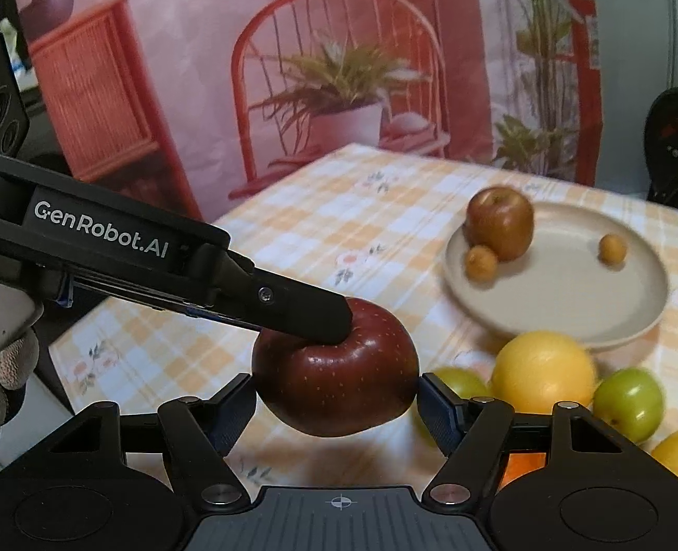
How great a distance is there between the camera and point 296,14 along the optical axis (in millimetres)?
563

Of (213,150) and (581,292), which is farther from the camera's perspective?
(213,150)

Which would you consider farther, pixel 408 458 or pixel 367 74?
pixel 367 74

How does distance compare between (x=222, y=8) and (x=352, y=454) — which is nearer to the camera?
(x=352, y=454)

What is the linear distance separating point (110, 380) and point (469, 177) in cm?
48.0

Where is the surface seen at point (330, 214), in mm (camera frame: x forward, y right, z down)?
(464, -11, -73)

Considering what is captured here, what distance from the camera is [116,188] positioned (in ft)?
2.051

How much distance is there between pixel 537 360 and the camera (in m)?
0.180

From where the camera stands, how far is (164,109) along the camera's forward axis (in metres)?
0.588

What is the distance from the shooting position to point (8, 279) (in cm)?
9.4

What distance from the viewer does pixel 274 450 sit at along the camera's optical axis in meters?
0.222

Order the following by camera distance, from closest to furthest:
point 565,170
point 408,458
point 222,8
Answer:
1. point 408,458
2. point 222,8
3. point 565,170

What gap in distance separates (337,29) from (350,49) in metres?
0.045

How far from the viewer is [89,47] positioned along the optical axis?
47.5cm

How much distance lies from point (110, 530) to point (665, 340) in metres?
0.328

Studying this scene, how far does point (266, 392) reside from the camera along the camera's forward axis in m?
0.127

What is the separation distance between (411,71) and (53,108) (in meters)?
0.677

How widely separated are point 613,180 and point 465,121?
0.952 metres

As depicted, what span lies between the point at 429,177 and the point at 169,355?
0.391 metres

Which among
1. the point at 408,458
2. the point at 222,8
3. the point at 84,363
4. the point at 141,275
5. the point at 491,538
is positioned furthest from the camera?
the point at 222,8

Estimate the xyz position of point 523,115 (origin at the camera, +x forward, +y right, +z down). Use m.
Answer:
(0.777, 0.429, -0.376)

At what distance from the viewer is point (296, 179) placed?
23.11 inches

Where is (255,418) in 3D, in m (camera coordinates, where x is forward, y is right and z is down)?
(0.246, -0.056, 0.096)
